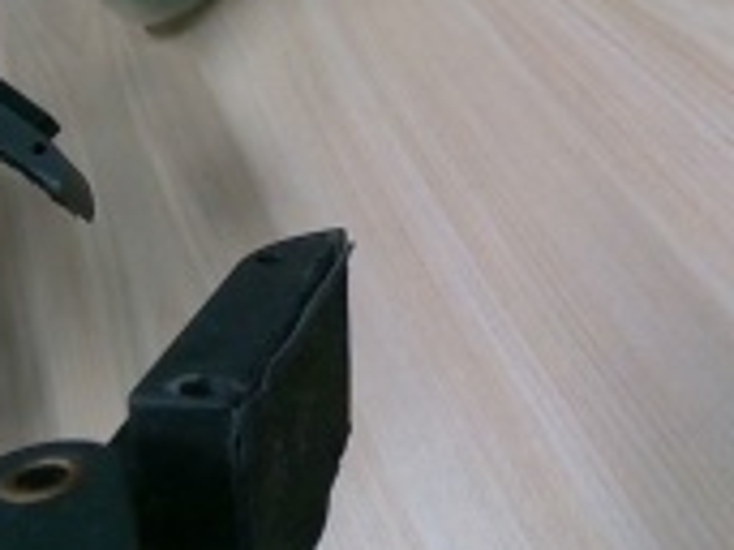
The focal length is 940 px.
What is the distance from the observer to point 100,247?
29.3cm

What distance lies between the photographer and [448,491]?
0.195 m

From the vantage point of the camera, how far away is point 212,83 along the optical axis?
310mm

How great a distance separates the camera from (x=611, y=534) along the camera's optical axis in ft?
0.568

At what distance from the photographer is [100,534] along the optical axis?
0.214 ft

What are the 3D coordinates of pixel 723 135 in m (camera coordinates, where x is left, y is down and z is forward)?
(-0.082, -0.032, 0.205)

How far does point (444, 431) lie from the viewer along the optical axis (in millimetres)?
203

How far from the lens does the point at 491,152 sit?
237 mm

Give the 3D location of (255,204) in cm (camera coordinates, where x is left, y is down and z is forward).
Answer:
(3.0, -2.0, 27.0)

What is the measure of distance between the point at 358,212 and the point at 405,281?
0.096 feet

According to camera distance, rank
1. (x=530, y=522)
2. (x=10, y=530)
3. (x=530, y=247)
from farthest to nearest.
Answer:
(x=530, y=247)
(x=530, y=522)
(x=10, y=530)

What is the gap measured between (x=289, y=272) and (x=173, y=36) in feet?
0.860

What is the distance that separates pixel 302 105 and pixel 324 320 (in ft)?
0.659

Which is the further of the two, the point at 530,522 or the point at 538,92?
the point at 538,92

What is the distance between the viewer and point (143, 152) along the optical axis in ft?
1.011

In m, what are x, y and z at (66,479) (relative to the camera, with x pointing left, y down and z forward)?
(0.021, 0.015, 0.072)

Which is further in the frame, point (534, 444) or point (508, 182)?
point (508, 182)

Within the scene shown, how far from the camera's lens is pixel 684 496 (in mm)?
170

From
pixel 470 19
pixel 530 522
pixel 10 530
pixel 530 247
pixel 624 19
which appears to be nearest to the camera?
pixel 10 530

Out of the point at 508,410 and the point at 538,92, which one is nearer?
the point at 508,410

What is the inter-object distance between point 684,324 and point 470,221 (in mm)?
63

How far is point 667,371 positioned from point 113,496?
13.9 centimetres

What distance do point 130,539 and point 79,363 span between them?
0.216 metres
